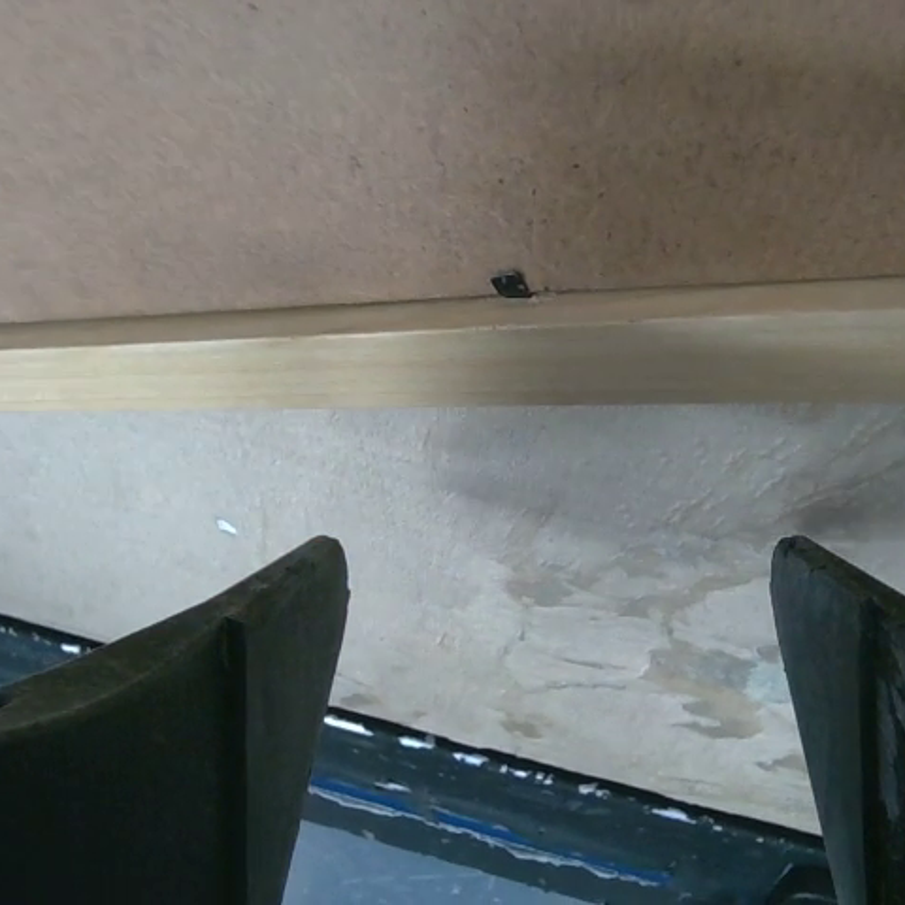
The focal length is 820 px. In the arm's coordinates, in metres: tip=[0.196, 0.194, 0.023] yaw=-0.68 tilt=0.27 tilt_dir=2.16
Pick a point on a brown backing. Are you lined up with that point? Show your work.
Brown backing: at (38, 159)
Going straight down, the gripper lands at: (579, 488)
Offset right in the image ~ -0.088 m
Offset up in the image ~ 0.058 m
Image right, in the arm's axes = (cos(yaw), sin(yaw)) = (cos(-0.68), sin(-0.68)) = (0.778, -0.629)
Image up, in the arm's axes = (-sin(yaw), cos(yaw)) = (0.629, 0.778)
Move = offset right * image right + offset up * image up = -0.088 * (0.778, -0.629) + 0.058 * (0.629, 0.778) = (-0.032, 0.100) m
Goal = tip + move = (0.196, 0.194) + (-0.032, 0.100) = (0.164, 0.294) m
Length of the move = sqrt((-0.032)**2 + 0.100**2) = 0.105 m
Lined up (within 0.02 m)? 0.105 >= 0.02, so no
